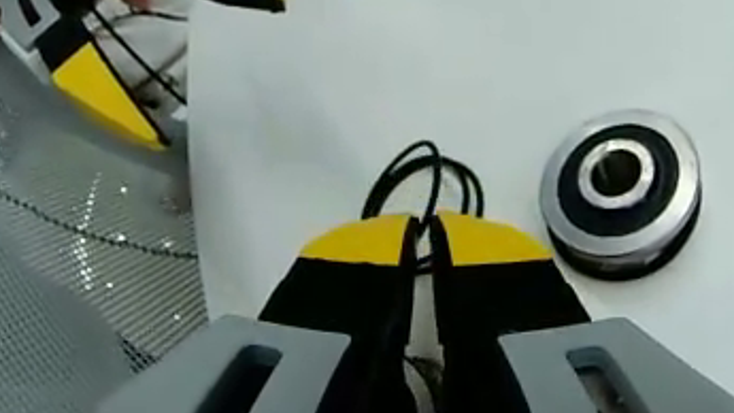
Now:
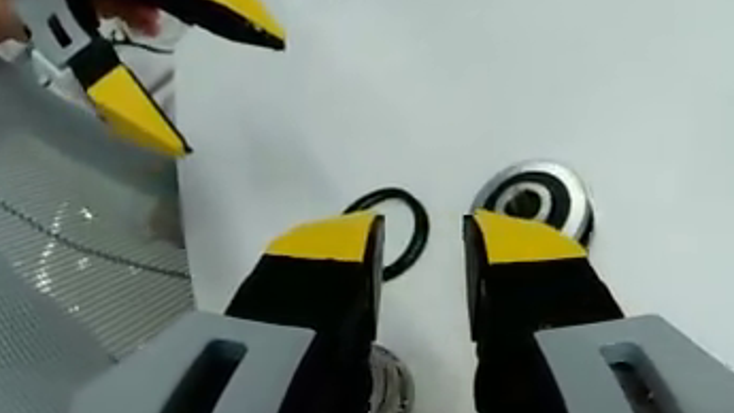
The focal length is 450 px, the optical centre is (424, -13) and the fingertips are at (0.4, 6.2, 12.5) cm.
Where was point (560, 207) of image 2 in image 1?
[665, 168]
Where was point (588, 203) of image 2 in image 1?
[696, 161]
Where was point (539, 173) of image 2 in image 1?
[633, 127]
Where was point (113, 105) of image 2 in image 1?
[76, 90]
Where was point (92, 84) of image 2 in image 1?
[58, 66]
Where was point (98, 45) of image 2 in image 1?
[66, 22]
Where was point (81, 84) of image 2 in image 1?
[48, 66]
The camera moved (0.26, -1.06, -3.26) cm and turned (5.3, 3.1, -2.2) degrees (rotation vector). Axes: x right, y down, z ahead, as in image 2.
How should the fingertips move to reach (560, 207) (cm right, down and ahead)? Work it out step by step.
Same point in image 1: (665, 168)
Lens distortion: too large to triangulate
Estimated depth ≈ 13.1 cm
Right of the camera ≈ 4.5 cm
Down from the camera ≈ 7.2 cm
From the fingertips = (right, down, depth) - fingertips = (4.5, 7.2, 13.1) - (0.4, 6.2, 12.5) = (4.1, 1.0, 0.6) cm
Between the fingers? maybe
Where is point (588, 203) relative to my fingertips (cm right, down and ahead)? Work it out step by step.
Same point in image 1: (696, 161)
Lens distortion: too large to triangulate
Estimated depth ≈ 13.2 cm
Right of the camera ≈ 5.5 cm
Down from the camera ≈ 7.2 cm
From the fingertips = (right, down, depth) - fingertips = (5.5, 7.2, 13.2) - (0.4, 6.2, 12.5) = (5.1, 1.0, 0.7) cm
Between the fingers? no
